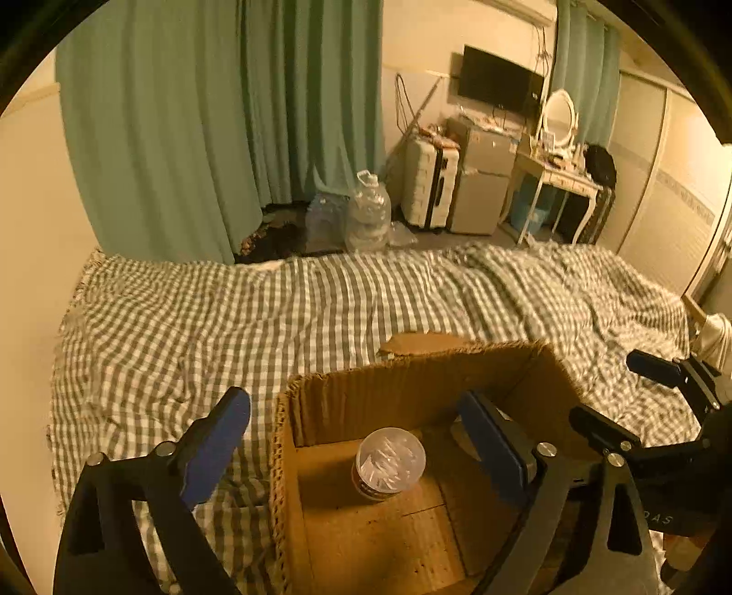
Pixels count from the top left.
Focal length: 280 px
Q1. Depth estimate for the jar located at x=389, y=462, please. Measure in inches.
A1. 8.5 inches

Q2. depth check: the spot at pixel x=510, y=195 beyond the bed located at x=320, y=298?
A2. yes

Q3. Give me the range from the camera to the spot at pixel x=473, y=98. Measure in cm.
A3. 143.3 centimeters

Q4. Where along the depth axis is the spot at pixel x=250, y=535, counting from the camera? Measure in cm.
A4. 19.0 centimeters

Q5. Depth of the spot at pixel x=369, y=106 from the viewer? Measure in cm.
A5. 152.1 centimeters

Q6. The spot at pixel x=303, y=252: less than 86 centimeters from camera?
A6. no

